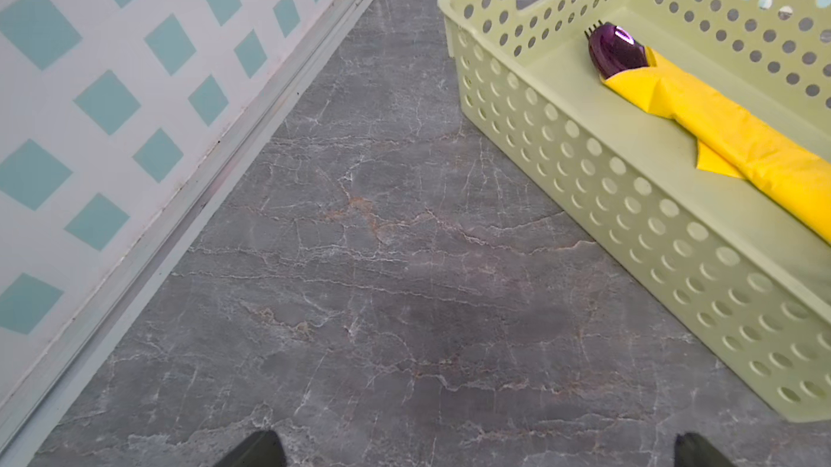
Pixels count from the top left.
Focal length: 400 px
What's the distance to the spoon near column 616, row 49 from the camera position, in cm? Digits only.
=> 29.9
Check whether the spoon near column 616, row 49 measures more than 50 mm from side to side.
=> nope
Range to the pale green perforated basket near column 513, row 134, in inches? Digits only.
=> 10.0
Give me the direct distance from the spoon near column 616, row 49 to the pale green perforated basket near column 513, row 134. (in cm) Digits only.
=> 11.6
